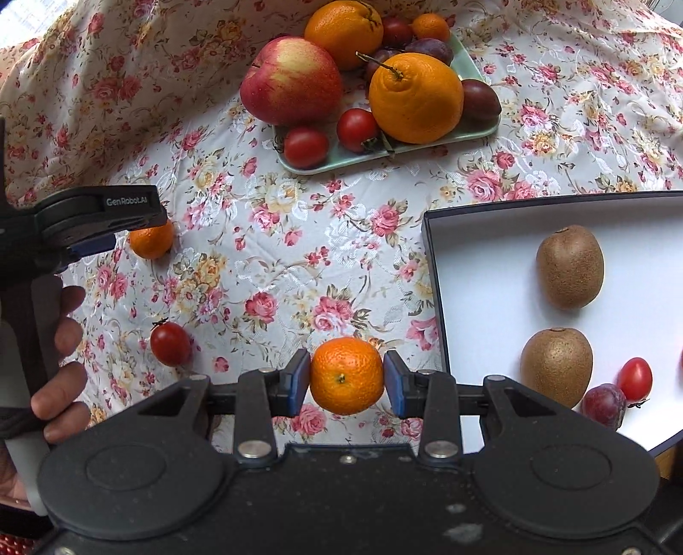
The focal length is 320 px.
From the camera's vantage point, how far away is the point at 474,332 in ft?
0.674

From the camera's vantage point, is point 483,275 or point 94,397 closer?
point 483,275

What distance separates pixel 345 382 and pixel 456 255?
131mm

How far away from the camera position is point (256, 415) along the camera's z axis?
0.222ft

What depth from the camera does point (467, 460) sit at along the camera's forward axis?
5.2 centimetres

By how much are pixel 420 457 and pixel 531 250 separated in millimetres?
198

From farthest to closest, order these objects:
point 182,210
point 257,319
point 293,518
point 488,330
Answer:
point 182,210, point 257,319, point 488,330, point 293,518

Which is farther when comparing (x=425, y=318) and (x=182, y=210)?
(x=182, y=210)

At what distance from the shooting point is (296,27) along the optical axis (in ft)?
0.734

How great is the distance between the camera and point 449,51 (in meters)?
0.208

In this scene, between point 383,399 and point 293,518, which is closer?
point 293,518

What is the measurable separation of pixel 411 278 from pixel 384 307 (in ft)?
0.090

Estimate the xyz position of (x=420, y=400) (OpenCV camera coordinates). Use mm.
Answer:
(22, 37, 93)

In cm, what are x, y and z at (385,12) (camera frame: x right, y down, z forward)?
(3.3, -25.3, 22.1)

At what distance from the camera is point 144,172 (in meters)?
0.268

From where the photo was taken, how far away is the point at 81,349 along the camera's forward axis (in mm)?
257

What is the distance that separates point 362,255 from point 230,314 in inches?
4.36

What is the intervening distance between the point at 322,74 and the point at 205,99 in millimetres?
162

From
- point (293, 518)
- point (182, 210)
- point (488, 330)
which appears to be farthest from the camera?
point (182, 210)

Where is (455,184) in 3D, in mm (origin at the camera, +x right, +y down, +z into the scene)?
(78, -72, 222)

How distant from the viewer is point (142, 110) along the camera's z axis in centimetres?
24.8

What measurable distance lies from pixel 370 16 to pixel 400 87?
0.092m

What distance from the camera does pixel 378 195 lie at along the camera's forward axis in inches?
9.03
